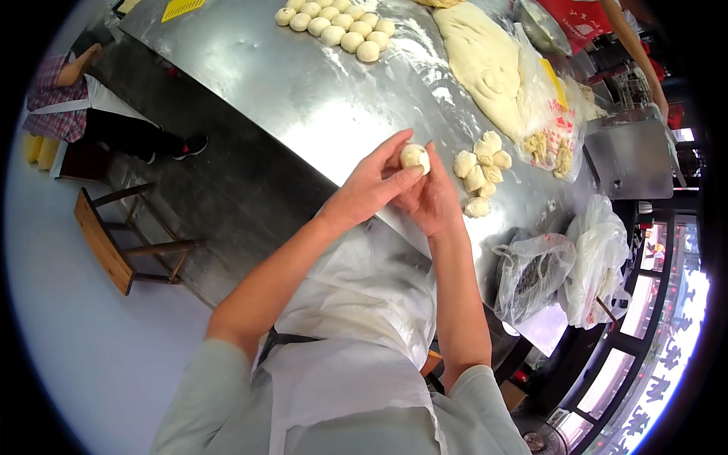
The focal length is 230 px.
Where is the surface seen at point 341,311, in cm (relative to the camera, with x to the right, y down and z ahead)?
(-3.5, 16.8, 41.3)

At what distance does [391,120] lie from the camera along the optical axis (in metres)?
0.40

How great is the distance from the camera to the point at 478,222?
0.44 m

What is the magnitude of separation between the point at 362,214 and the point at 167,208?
130.7 cm

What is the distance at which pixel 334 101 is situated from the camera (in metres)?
0.37

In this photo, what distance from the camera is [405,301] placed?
0.49m

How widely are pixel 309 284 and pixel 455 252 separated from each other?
0.909ft

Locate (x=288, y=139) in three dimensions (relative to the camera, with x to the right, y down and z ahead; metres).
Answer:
(-0.120, -0.138, 0.362)

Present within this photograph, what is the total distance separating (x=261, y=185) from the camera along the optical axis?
3.739ft

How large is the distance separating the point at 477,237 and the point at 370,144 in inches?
11.35

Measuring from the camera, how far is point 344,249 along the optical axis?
48.6 centimetres

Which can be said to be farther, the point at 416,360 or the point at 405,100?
the point at 416,360

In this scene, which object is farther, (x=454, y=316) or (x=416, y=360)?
(x=416, y=360)

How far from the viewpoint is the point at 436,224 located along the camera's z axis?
1.051 ft

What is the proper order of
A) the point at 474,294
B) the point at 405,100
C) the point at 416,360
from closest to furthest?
1. the point at 474,294
2. the point at 405,100
3. the point at 416,360

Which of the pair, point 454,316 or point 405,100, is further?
point 405,100

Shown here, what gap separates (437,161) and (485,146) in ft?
0.62

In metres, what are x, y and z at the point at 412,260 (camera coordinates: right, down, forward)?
(0.144, 0.106, 0.618)

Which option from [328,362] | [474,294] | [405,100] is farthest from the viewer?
[405,100]

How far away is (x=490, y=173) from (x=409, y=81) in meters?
0.24

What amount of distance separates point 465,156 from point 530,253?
245 millimetres

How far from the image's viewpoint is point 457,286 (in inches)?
12.39

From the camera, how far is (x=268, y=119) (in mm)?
352
